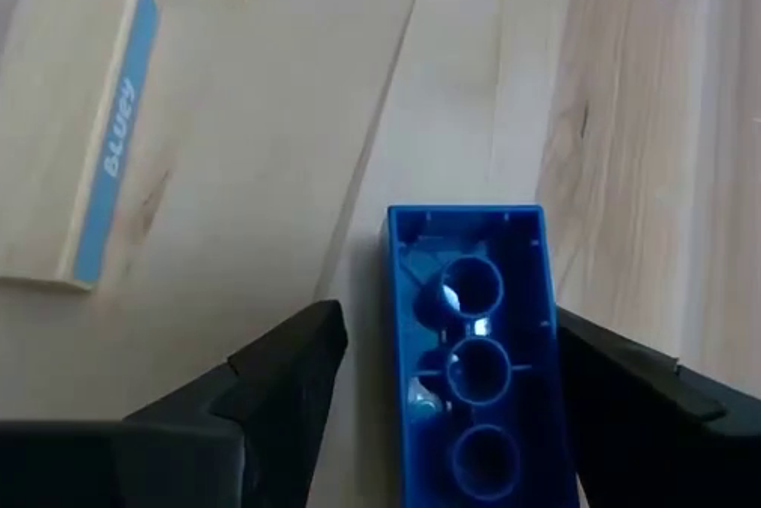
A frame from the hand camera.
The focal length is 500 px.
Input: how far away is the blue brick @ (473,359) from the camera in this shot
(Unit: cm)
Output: Looking through the camera, the blue brick @ (473,359) is about 9.4 cm away.
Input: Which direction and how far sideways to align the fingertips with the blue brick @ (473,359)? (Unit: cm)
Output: The lateral offset of the blue brick @ (473,359) from the gripper fingertips is 0.4 cm right.
